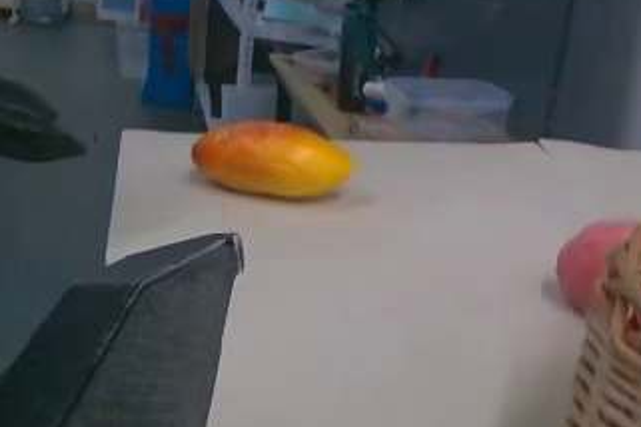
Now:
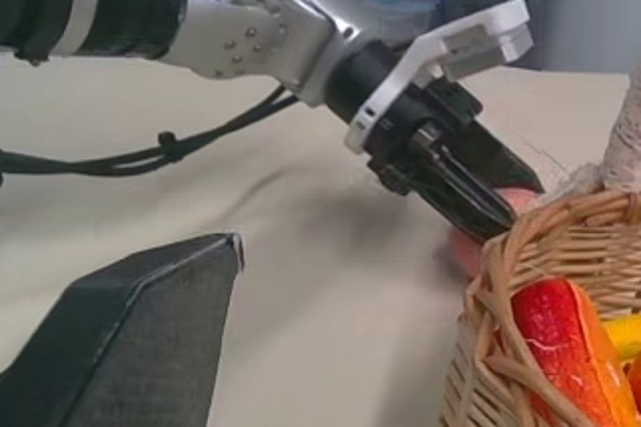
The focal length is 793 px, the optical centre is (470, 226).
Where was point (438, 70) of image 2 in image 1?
moved
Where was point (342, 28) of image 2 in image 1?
moved
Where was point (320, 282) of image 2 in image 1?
[428, 318]
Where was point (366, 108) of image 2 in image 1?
moved
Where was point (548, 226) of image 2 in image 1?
out of view
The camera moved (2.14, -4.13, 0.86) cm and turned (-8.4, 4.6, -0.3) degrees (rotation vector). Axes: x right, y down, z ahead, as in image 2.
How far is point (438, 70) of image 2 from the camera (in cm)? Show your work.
Same point in image 1: it moved, so can't triangulate
Depth by eye ~ 40.5 cm
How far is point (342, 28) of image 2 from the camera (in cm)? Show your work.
Same point in image 1: it moved, so can't triangulate
Depth by eye ~ 39.8 cm
